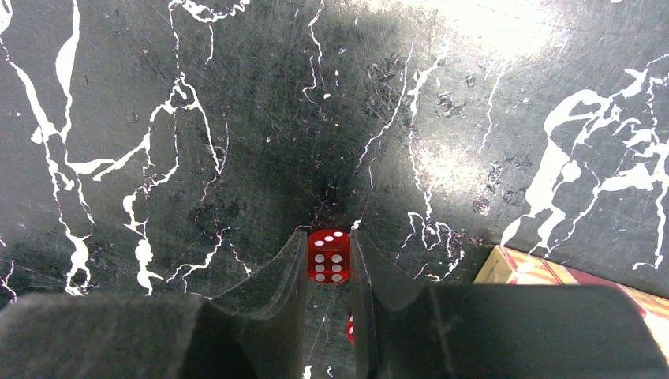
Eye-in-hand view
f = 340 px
Question: Depth reading at the small red die seen at (329, 254)?
Answer: 14.7 centimetres.

Question: depth from camera for the surface at (176, 25)
Answer: I'd estimate 12.3 centimetres.

